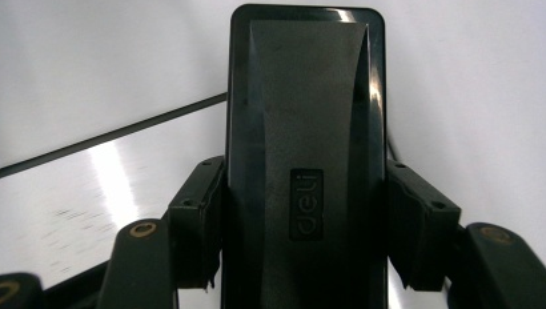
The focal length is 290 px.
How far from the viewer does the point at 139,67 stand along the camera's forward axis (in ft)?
0.385

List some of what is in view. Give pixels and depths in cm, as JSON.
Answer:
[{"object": "black rectangular case", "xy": [306, 129], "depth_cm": 7.9}]

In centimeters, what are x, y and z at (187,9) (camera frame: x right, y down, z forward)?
(-3.6, -6.1, 12.2)

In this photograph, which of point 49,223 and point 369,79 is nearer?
point 369,79

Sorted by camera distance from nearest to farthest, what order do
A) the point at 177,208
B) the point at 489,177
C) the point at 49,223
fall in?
the point at 177,208 < the point at 49,223 < the point at 489,177

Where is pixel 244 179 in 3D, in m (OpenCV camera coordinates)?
(-0.008, 0.007, 0.078)

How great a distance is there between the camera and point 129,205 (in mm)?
110

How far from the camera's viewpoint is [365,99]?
8.0 cm

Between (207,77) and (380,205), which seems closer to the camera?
(380,205)

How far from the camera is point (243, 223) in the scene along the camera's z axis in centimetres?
7.7

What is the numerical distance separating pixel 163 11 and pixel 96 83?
0.041 metres

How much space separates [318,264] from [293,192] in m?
0.020

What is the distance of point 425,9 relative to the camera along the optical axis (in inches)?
5.34

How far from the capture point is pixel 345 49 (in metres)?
0.081

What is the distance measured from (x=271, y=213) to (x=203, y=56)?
0.253 feet

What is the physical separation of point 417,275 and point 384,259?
0.48 inches

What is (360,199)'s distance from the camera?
7.8 centimetres

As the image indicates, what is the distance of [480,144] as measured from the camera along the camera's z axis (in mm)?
132
